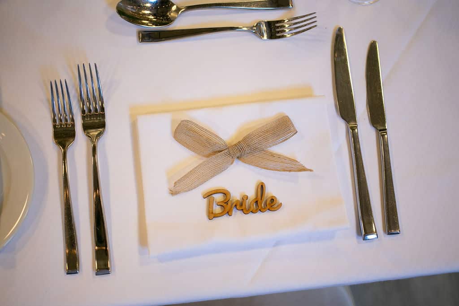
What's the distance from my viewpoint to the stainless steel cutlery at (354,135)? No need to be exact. around 47 cm
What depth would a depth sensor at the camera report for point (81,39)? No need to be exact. around 50 cm
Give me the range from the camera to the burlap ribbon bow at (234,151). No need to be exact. around 44 cm
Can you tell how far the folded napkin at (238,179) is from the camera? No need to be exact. around 45 cm
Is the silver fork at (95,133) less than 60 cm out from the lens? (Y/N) Y
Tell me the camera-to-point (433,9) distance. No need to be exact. around 51 cm
